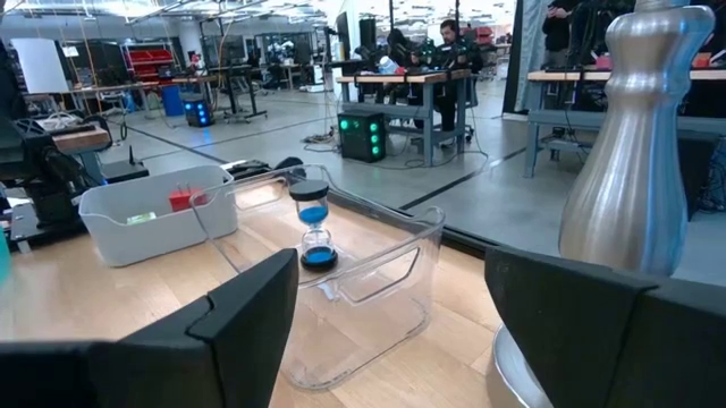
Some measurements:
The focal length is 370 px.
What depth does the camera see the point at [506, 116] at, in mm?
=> about 5279 mm
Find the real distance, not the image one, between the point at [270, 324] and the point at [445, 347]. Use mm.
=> about 270 mm
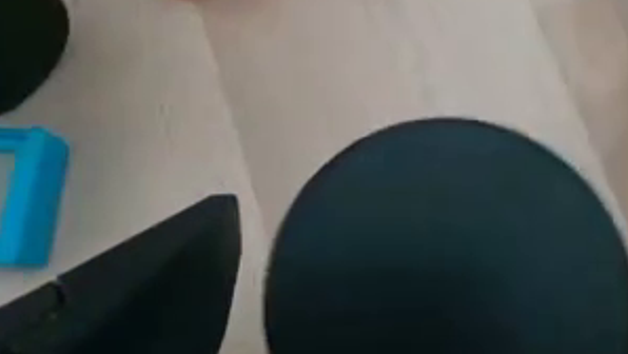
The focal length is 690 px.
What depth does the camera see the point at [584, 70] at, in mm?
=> about 188 mm
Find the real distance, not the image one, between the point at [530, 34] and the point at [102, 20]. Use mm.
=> about 126 mm
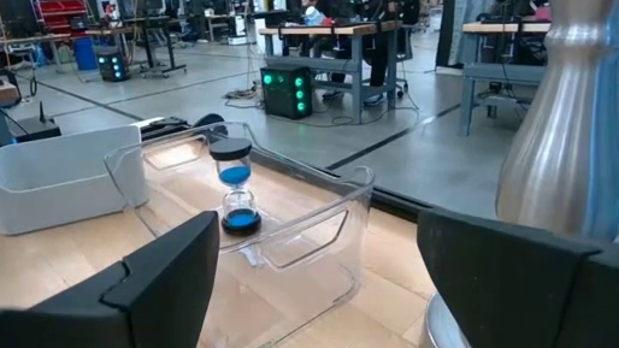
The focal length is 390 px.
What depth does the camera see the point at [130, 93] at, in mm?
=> about 4252 mm
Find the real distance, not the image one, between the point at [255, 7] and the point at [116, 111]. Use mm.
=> about 1664 mm
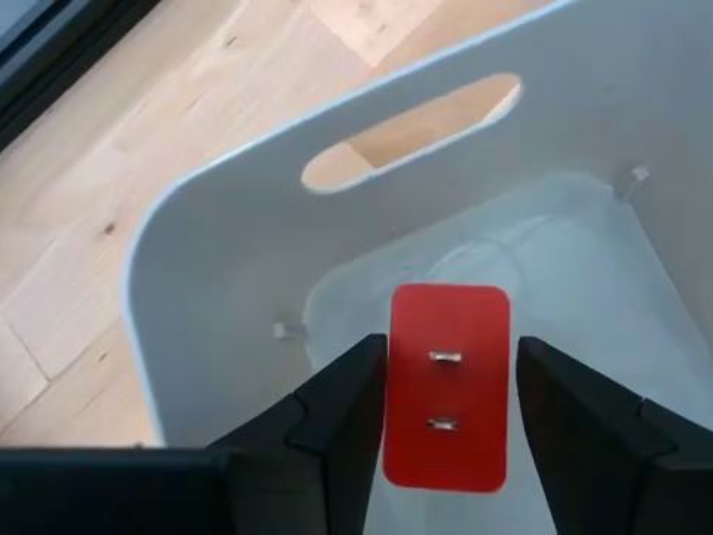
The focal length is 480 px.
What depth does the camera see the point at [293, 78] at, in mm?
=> about 201 mm
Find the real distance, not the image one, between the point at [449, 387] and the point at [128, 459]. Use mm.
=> about 75 mm
